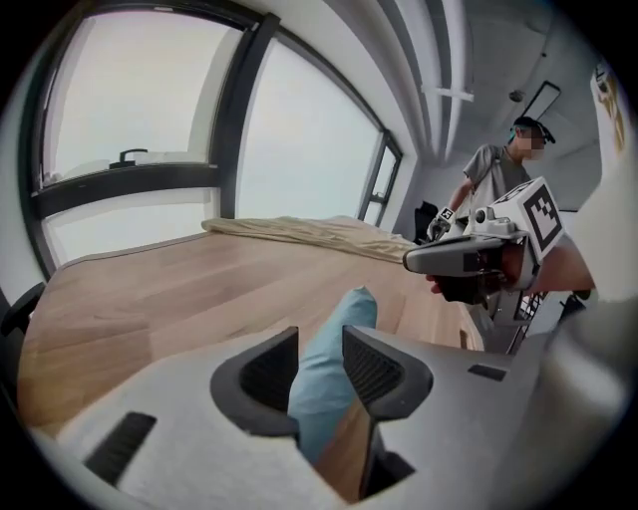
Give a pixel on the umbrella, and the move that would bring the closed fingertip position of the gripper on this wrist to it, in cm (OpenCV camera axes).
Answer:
(334, 358), offset (0.6, 4.3, 1.2)

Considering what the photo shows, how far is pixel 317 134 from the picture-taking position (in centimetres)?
94.1

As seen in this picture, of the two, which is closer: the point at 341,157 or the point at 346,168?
the point at 341,157

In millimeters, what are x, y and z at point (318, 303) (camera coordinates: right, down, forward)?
(0, 91, 265)

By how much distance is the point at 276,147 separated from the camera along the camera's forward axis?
782mm

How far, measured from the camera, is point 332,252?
18.48 inches

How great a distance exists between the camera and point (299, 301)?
0.852 ft

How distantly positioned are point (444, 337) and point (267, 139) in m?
1.100

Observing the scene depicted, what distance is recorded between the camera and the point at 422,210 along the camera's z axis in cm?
187.4

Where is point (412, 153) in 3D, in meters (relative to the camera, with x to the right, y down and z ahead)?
(1.529, -1.632, 1.969)

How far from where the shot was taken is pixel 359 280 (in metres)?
0.361

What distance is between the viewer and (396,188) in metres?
2.414

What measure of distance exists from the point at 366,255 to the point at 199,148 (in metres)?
0.847

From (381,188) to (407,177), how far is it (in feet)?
1.858

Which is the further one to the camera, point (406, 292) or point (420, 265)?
point (406, 292)

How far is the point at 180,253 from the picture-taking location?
285mm

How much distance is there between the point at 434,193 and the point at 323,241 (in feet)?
11.126

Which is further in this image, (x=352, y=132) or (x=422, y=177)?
(x=422, y=177)
